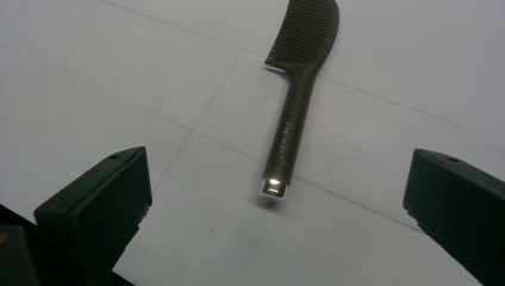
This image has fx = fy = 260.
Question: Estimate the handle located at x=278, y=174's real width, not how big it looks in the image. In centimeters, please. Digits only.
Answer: 1.8

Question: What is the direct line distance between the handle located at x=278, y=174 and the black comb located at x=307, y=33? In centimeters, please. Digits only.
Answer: 14.3

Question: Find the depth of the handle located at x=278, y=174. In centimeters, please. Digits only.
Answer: 17.0

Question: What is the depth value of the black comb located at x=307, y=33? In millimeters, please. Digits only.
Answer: 238

